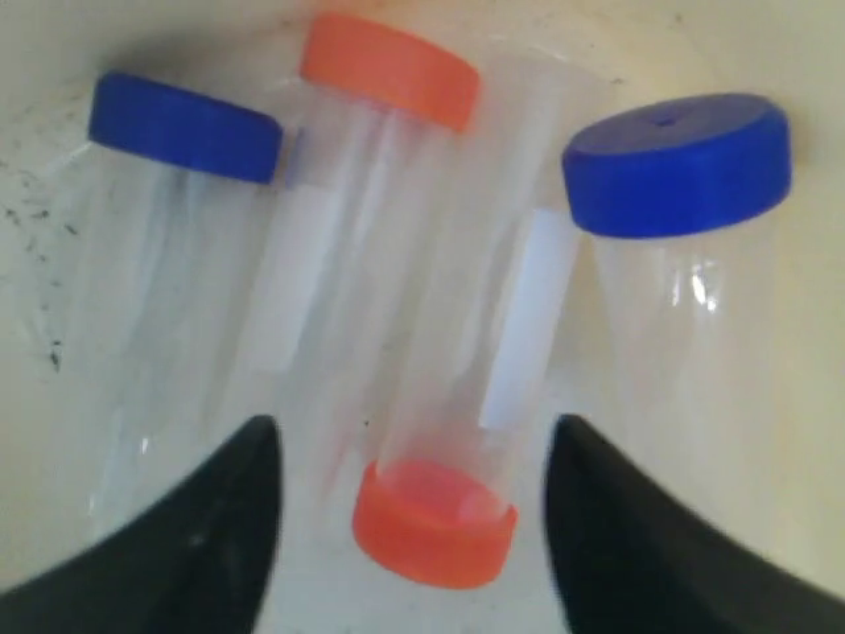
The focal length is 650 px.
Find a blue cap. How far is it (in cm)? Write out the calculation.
Pixel: (151, 119)
Edges: (175, 164), (195, 94)
Size in the image = sqrt((195 - 175)**2 + (164 - 94)**2) = 73 px
Real size ~ 1.2 cm
Depth = focal length * real size / size in the image = 650 * 1.2 / 73 = 10.7 cm
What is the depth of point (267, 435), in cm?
10.5
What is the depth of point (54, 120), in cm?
12.8
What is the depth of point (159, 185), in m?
0.133
